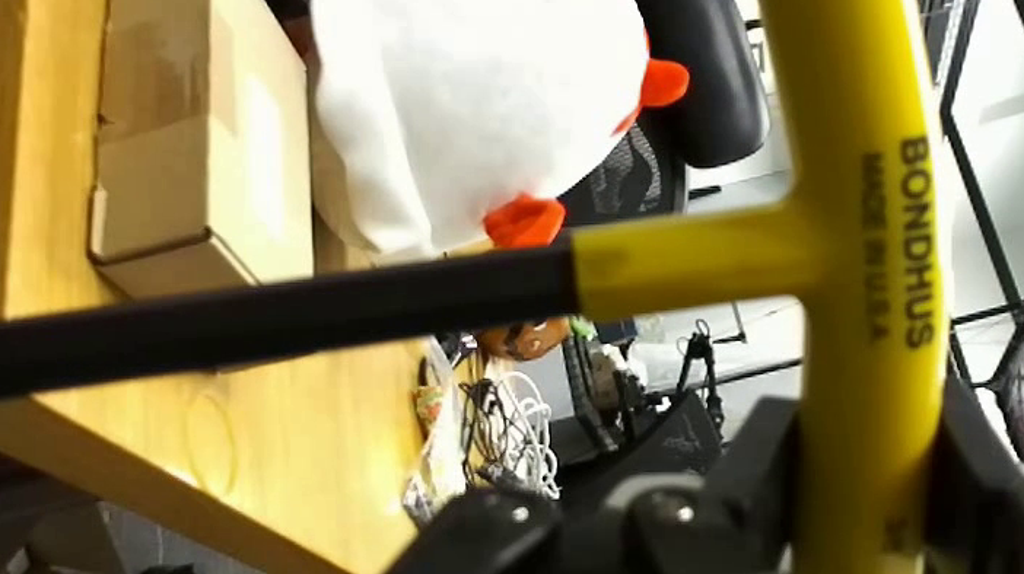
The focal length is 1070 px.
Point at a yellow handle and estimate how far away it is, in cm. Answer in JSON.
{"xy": [838, 246], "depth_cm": 12.2}
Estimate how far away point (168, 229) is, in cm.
36.8
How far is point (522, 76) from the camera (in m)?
0.574
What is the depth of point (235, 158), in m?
0.406
